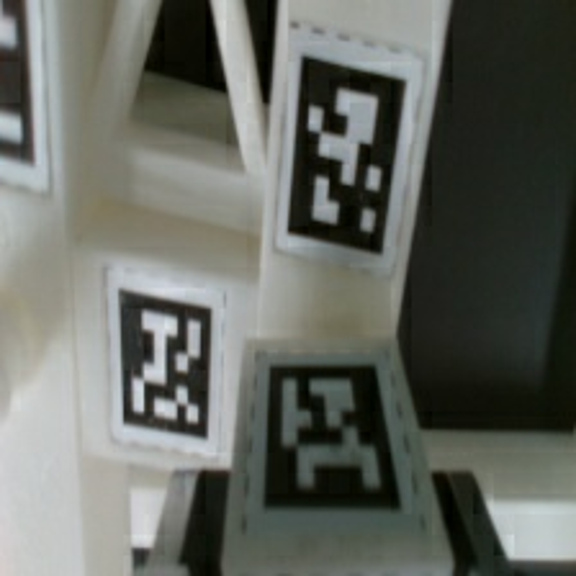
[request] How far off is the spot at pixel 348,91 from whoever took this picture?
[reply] 79 mm or so.
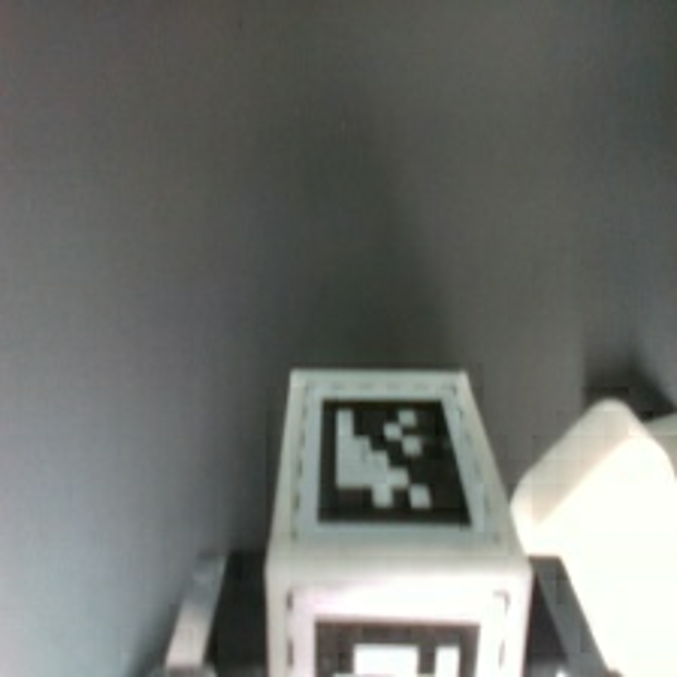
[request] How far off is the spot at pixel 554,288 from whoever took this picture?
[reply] 190 mm or so.
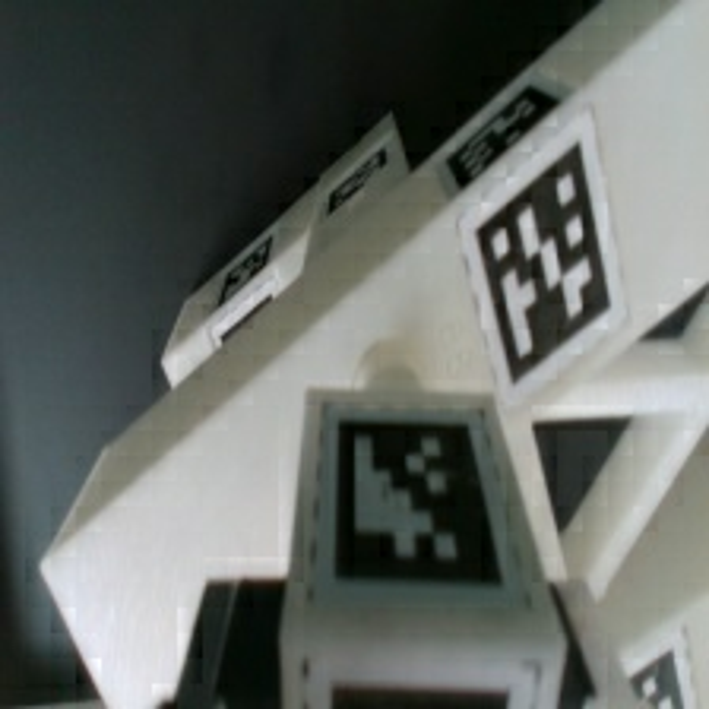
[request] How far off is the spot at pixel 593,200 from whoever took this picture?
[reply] 93 mm or so.
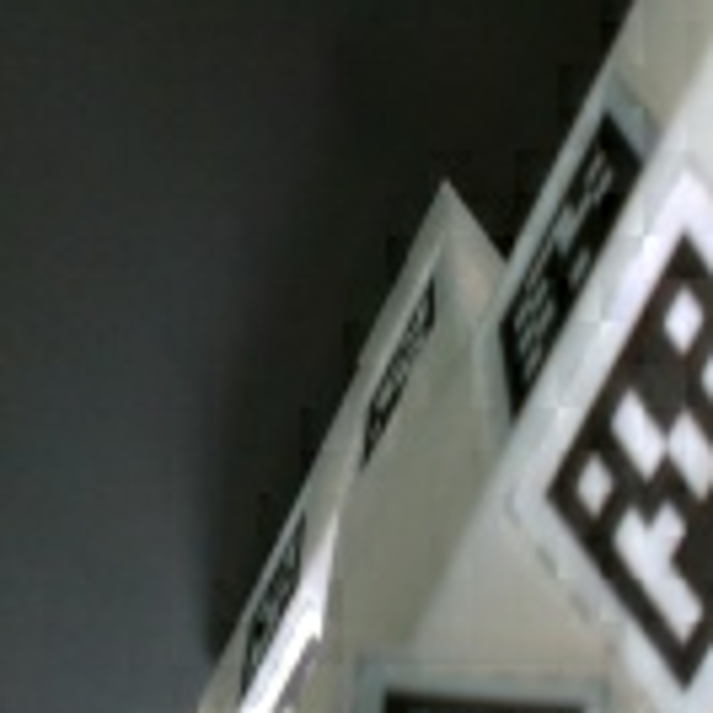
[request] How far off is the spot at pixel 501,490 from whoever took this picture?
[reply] 86 mm or so.
